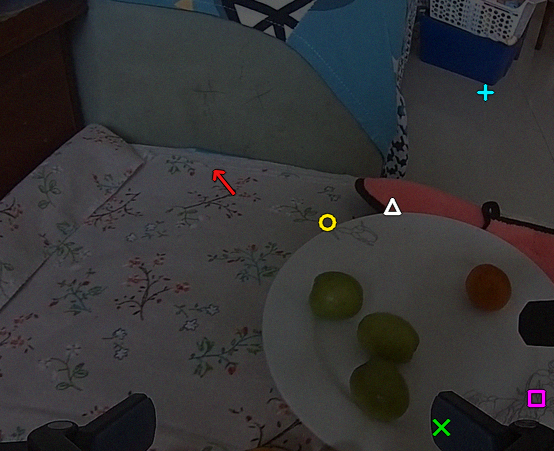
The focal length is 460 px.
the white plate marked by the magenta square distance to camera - 8.8 in.
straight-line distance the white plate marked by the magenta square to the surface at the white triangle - 7.2 in.
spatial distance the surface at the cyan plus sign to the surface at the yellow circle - 57.4 in.
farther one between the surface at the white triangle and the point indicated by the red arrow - The point indicated by the red arrow.
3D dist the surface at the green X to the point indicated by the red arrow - 13.6 in.
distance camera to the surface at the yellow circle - 14.7 in.
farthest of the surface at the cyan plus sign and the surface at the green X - The surface at the cyan plus sign.
